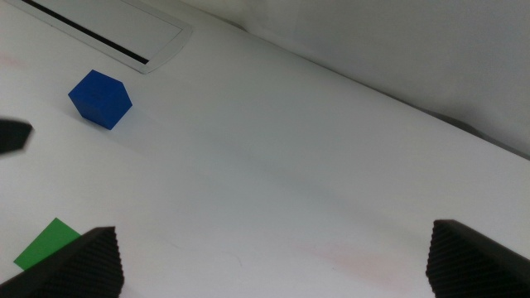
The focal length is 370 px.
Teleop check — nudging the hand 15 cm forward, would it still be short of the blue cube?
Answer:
yes
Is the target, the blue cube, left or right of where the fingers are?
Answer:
left
